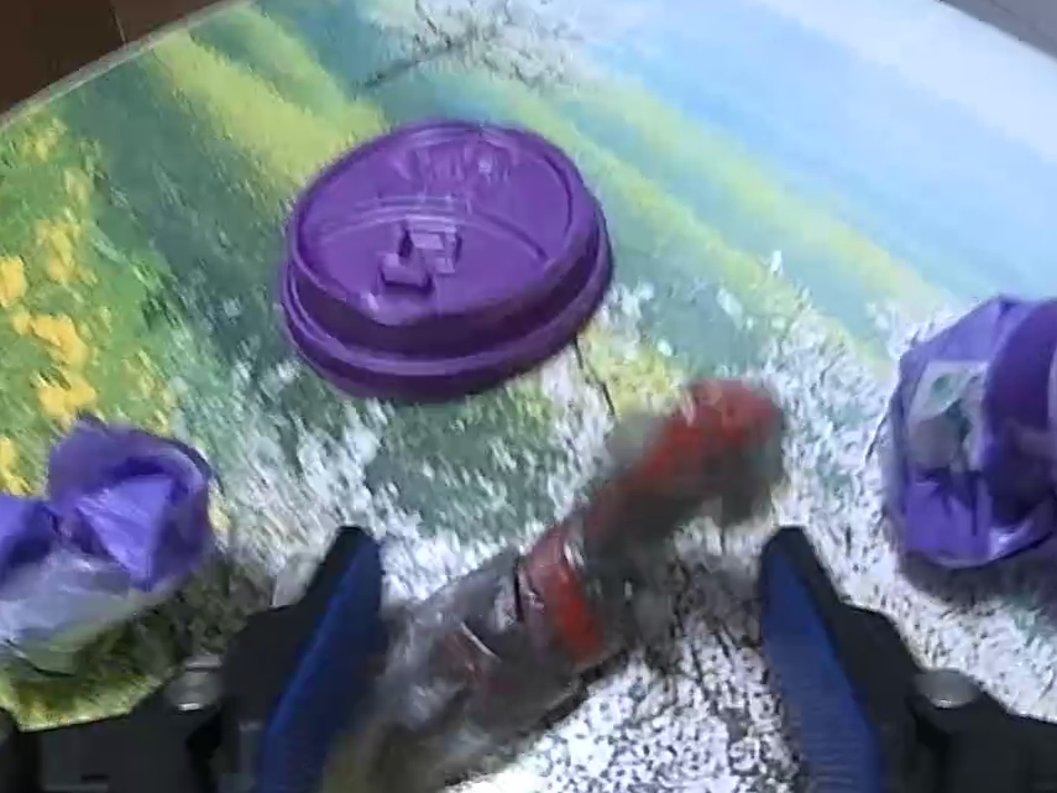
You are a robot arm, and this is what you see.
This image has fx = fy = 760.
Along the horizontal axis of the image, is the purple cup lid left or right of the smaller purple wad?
Right.
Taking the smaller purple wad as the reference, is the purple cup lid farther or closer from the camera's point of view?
Farther.
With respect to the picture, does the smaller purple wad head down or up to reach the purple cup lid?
Up.
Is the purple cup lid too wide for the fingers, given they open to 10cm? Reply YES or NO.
NO.
